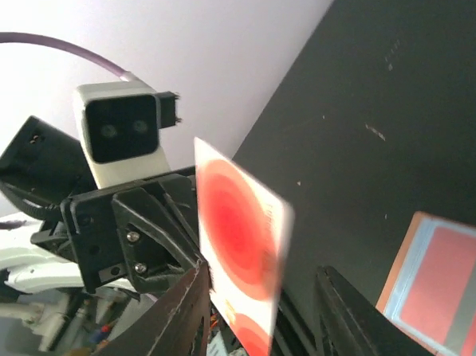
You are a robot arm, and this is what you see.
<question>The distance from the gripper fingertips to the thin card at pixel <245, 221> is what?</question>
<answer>Distance is 0.8 in.</answer>
